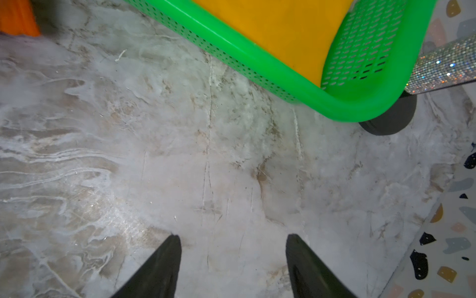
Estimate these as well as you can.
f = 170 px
How far to the side of the end effector does the green basket at (372, 55) lie? I need it in mm.
That's 145 millimeters to the right.
How far in the gripper's pointing direction does the green basket at (372, 55) lie beyond the fingertips? I need it in mm.
139 millimeters or so.
Check the wrist cam and decide if the hand goes up or down to aim at the green basket at (372, 55).
Should be up.
